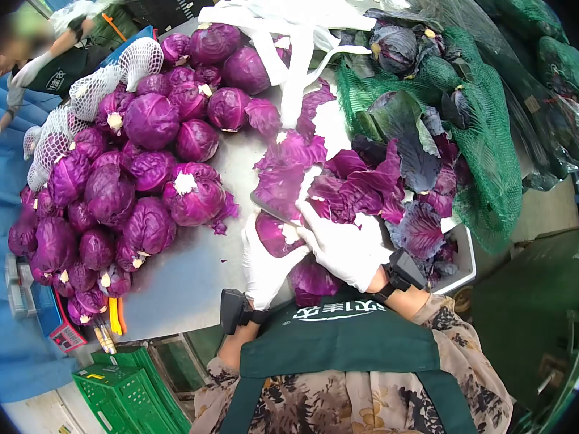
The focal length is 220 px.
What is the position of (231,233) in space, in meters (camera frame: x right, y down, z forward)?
(-0.119, 0.034, 0.447)

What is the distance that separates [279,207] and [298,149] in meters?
0.17

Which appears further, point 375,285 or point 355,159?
point 355,159

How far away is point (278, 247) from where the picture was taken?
0.34m

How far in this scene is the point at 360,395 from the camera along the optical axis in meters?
0.15

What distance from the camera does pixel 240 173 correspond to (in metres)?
0.47

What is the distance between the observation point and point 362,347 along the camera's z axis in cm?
20.4

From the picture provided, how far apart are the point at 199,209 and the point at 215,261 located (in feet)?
0.43

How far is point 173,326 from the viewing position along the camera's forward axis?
420mm

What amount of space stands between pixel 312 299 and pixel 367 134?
13.06 inches

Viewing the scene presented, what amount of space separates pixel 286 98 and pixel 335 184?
8.43 inches

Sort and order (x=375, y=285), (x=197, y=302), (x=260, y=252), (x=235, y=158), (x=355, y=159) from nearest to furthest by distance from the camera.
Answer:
1. (x=375, y=285)
2. (x=260, y=252)
3. (x=355, y=159)
4. (x=197, y=302)
5. (x=235, y=158)

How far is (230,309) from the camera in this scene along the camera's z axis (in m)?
0.30

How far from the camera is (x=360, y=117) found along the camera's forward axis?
398mm

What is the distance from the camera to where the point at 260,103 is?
431 mm

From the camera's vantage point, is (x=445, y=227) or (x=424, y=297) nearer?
(x=424, y=297)

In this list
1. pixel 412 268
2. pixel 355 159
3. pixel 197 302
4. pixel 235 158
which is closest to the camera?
pixel 412 268

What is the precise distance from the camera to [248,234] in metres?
0.35

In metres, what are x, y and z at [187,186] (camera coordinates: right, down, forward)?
(-0.173, -0.053, 0.344)

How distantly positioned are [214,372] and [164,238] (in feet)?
0.88

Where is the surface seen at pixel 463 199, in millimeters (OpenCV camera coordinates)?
(418, -43, 410)

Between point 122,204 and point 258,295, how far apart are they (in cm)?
27.6

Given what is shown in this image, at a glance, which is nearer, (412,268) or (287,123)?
(412,268)
